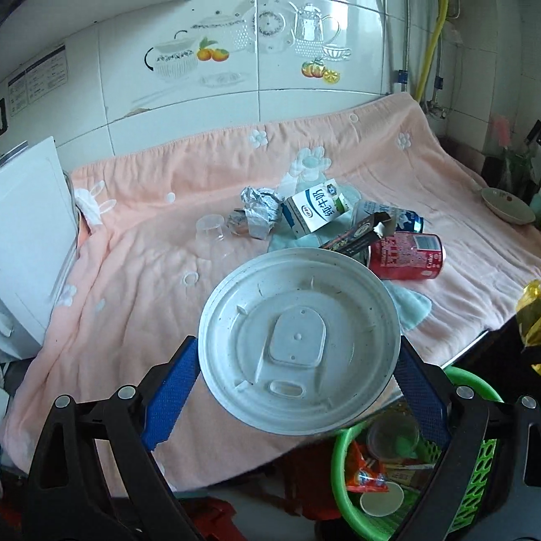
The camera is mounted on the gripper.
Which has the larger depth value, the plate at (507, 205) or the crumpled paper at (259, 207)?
The plate.
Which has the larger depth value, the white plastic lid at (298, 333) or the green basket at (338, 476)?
The green basket.
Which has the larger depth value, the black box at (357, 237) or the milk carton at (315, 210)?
The milk carton.
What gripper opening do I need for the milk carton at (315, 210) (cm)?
Approximately 6.4 cm.
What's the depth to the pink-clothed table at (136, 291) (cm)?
Approximately 31.6 cm.
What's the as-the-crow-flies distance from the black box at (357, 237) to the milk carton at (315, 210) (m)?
Approximately 0.116 m.
